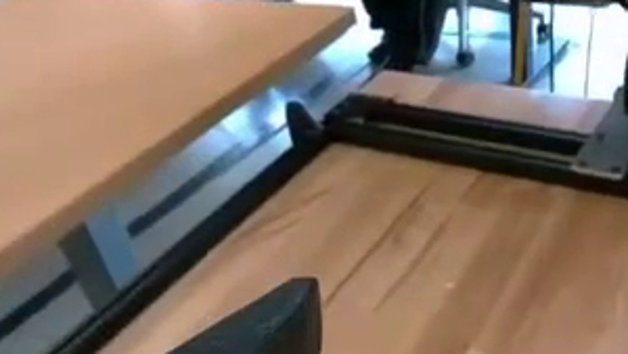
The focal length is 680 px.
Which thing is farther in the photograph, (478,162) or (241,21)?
(241,21)

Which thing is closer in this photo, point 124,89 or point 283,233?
point 283,233

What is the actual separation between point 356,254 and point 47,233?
0.879 ft

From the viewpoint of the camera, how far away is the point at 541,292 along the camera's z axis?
1.744 ft

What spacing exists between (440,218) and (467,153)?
0.325ft

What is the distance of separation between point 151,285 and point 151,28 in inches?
20.29

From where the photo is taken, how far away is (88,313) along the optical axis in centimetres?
62.8

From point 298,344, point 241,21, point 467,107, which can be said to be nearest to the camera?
point 298,344

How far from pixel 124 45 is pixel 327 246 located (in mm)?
499

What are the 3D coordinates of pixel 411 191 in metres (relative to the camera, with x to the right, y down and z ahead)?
(0.101, 0.015, 0.687)

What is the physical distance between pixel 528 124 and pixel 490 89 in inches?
4.01

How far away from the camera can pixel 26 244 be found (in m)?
0.605

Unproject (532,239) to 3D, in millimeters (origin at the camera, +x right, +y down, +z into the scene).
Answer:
(197, 56, 587)

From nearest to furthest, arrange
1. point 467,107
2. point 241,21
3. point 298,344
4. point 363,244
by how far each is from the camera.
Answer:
1. point 298,344
2. point 363,244
3. point 467,107
4. point 241,21

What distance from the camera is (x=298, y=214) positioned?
0.689 meters

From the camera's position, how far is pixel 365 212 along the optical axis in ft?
2.206

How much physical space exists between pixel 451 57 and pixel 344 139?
1.890 m

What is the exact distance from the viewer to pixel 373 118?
0.800 metres

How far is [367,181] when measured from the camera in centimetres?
71.7

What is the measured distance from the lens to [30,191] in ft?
2.177

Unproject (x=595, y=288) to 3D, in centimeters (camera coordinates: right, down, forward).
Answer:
(22.9, 9.0, 52.4)

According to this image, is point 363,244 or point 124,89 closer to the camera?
point 363,244

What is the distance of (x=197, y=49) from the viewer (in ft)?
3.038
